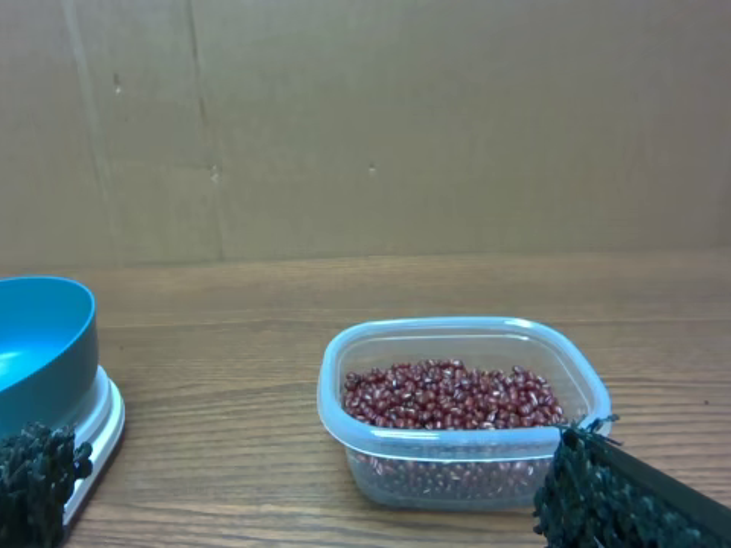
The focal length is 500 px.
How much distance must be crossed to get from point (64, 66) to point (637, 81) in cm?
62.9

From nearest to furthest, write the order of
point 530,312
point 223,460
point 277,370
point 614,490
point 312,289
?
1. point 614,490
2. point 223,460
3. point 277,370
4. point 530,312
5. point 312,289

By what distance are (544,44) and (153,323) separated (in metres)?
0.501

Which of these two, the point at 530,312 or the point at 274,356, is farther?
the point at 530,312

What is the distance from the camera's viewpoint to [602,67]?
21.47 inches

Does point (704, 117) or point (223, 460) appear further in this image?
point (704, 117)

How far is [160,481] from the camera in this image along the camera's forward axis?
1.022ft

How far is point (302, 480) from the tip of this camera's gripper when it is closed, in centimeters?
24.3

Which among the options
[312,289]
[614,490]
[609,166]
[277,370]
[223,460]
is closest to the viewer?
[614,490]

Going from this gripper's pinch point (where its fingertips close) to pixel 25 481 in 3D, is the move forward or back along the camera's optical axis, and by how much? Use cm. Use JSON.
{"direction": "back", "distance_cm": 2.1}

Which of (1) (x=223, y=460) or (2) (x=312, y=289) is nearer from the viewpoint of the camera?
(1) (x=223, y=460)

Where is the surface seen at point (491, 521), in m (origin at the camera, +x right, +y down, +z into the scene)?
(0.071, 0.141, 0.289)

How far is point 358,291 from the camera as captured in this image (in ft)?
1.788

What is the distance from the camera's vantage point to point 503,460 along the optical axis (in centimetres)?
25.0

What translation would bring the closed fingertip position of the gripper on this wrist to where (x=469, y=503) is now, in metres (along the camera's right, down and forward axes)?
(0.067, 0.094, 0.188)

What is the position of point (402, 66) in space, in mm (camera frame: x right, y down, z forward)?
(39, -225, 539)

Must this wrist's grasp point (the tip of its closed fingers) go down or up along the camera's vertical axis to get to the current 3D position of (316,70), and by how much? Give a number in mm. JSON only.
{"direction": "up", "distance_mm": 258}

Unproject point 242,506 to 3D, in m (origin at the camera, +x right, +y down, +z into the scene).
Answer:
(-0.075, 0.142, 0.296)

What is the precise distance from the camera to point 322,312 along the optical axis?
505 mm

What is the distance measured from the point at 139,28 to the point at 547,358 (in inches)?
20.39

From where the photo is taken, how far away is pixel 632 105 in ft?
1.849

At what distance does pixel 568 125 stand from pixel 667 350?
0.266 m

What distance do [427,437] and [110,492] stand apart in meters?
0.211

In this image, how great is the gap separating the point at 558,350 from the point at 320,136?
1.197ft

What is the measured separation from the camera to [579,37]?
53.2cm

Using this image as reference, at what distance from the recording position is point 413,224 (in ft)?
2.023

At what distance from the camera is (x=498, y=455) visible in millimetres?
249
